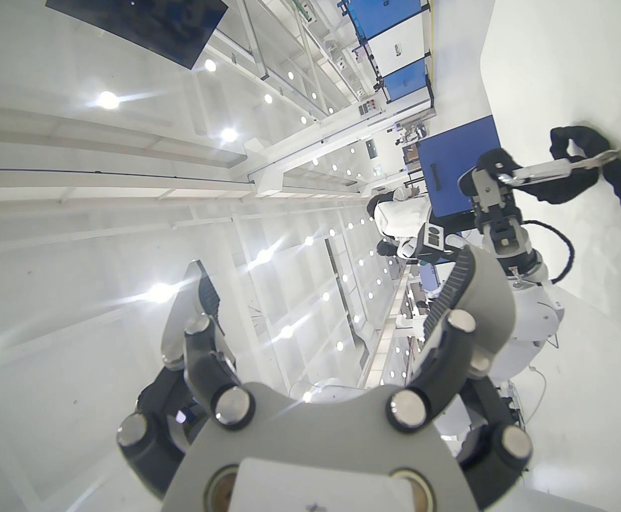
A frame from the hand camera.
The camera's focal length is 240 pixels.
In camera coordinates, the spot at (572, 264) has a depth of 381 mm.
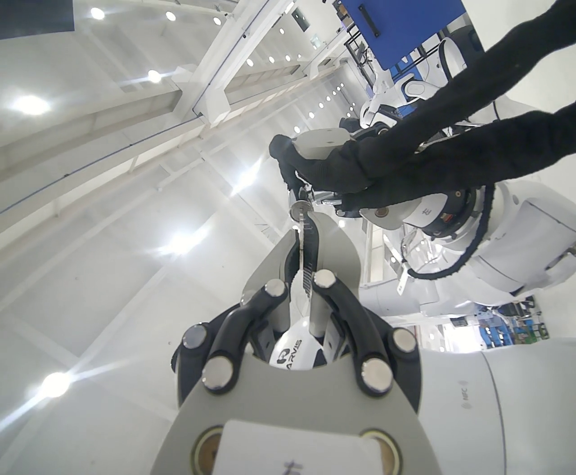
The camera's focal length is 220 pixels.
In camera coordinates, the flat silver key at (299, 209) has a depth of 168 mm.
